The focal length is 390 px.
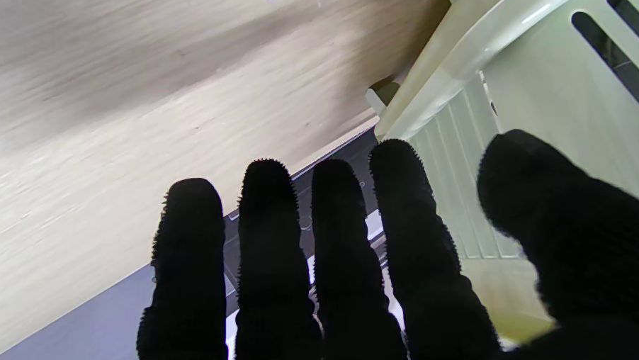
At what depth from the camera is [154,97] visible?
0.17 meters

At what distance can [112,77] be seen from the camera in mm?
146

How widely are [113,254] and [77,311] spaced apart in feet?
0.88

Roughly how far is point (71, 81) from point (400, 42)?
0.24 metres

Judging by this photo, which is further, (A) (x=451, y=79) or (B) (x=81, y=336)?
(B) (x=81, y=336)

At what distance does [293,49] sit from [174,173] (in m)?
0.12

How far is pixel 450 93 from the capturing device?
211mm

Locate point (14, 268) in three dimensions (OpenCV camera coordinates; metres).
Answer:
(-0.194, 0.056, 0.257)

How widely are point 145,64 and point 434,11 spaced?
0.22m

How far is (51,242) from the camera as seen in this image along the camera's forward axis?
253mm

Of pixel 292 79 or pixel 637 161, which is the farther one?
pixel 292 79

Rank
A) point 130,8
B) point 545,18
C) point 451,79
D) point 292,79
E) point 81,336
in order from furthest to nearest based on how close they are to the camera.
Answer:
point 81,336
point 292,79
point 451,79
point 545,18
point 130,8

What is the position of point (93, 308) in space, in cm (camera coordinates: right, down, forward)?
(-31.8, 18.2, 56.6)

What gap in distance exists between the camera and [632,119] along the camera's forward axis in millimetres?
139

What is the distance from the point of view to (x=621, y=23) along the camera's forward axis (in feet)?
0.49

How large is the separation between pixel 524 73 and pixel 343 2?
0.10 meters

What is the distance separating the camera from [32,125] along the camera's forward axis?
5.67 inches

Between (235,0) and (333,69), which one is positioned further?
(333,69)

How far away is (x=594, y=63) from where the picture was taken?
0.477 ft

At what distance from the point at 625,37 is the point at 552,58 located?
0.03 m

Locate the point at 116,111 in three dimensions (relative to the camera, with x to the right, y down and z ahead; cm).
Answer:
(-8.5, -2.9, 16.7)

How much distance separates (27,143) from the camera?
5.95 inches

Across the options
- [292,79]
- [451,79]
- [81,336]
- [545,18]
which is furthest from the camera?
[81,336]
